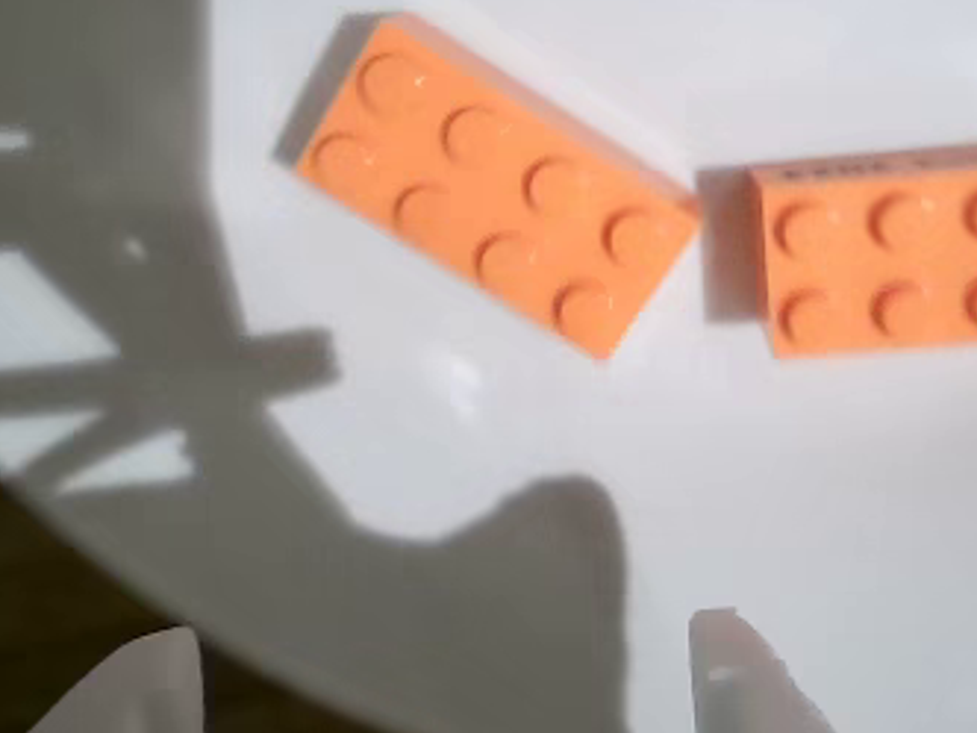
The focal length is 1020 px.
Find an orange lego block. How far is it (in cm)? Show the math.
Position in the image: (434, 145)
Edges: (342, 85), (653, 287)
Apparent size = sqrt((653 - 342)^2 + (287 - 85)^2) = 371 px
Actual size ≈ 3.7 cm
Depth = focal length * actual size / apparent size = 1020 * 3.7 / 371 = 10.2 cm
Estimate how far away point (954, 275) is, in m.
0.102
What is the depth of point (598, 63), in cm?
11.4
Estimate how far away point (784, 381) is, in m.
0.114
